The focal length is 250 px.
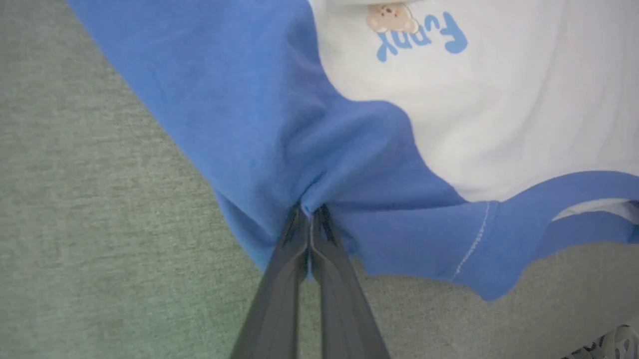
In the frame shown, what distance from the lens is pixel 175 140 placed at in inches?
3.67

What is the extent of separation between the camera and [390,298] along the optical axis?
115 mm

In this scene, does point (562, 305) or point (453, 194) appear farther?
point (562, 305)

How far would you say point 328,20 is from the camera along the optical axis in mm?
111

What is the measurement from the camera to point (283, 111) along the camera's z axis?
0.090 metres

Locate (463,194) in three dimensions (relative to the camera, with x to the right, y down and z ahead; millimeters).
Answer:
(71, 10, 118)

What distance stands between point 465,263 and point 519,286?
5.6 centimetres

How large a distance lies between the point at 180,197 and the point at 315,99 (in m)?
0.066

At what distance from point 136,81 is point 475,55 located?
0.533ft

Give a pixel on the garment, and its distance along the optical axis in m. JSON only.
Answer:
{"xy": [280, 124], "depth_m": 0.089}

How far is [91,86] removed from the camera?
0.309 feet

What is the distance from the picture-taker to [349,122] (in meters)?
0.100

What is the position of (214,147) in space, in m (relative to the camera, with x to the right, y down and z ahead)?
(-0.038, -0.010, 0.091)

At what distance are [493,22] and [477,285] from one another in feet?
0.475

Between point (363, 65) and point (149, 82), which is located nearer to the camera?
point (149, 82)

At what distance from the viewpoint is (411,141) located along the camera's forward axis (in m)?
0.113

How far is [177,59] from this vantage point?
9.1 centimetres

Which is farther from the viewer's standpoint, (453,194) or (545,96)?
(545,96)
